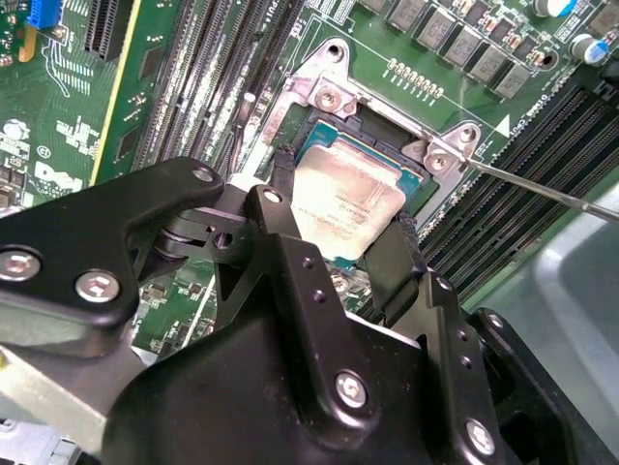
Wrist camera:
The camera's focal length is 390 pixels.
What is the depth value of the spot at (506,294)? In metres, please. 0.174 m
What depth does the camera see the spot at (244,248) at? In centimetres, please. 10.7 cm
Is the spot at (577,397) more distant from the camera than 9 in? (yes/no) no
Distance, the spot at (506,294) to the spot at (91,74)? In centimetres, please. 19.1 cm
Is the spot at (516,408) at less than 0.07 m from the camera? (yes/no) no
